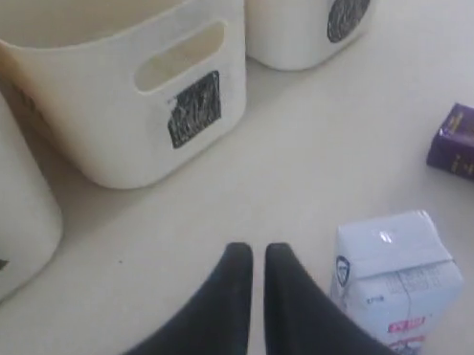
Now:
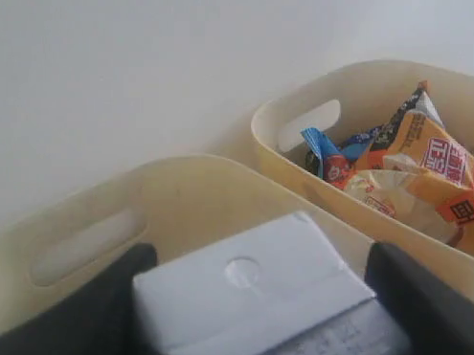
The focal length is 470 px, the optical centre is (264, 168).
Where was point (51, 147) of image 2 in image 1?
out of view
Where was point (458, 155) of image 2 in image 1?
out of view
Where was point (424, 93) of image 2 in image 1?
out of view
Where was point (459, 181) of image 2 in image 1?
out of view
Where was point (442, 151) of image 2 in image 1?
out of view
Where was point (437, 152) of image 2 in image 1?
out of view
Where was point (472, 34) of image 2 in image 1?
out of view
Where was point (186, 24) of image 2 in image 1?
out of view
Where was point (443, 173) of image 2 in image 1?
out of view
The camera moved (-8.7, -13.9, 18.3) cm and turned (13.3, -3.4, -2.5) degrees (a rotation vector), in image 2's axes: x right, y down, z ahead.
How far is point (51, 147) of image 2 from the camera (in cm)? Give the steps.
Match in image 1: out of view, so can't triangulate
Estimated depth ~ 26.6 cm
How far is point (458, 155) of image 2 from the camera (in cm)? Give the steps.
Match in image 1: out of view, so can't triangulate
Estimated depth ~ 30.2 cm
